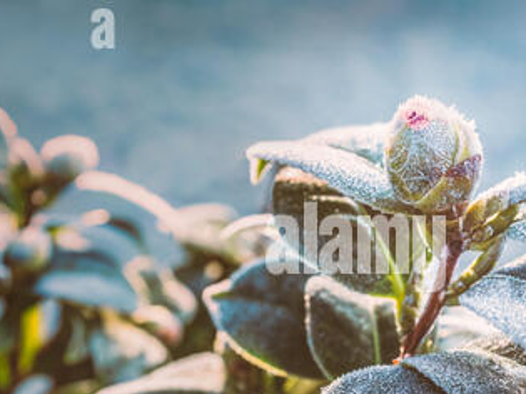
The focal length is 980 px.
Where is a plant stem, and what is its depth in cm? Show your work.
Location: (434, 298)
Endpoints: (398, 363), (460, 236)
Apparent size = √((460 − 398)² + (363 − 236)²) = 141 px
Actual size ≈ 3.3 cm
Distance from the camera = focal length × actual size / apparent size = 980 × 3.3 / 141 = 22.9 cm
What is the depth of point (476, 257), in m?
0.227
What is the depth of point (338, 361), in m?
0.264
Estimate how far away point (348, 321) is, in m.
0.270
